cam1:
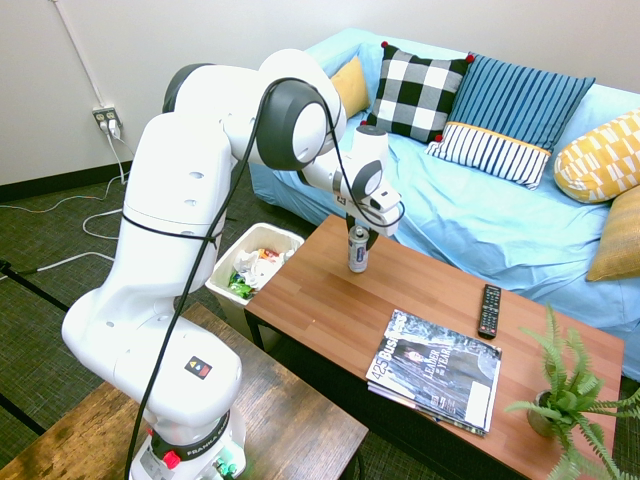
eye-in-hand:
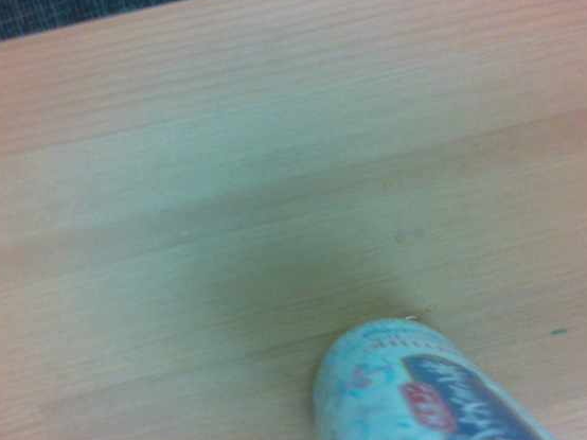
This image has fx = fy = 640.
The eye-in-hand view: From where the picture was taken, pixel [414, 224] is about 217 millimeters away.
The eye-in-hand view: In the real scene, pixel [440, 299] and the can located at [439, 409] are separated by 85 millimeters, point to point.
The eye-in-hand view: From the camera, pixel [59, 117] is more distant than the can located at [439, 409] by 74 millimeters.
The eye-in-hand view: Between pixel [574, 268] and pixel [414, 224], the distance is 56 millimeters.
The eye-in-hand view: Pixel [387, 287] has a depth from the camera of 217 millimeters.
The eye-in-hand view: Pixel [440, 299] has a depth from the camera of 218 millimeters.
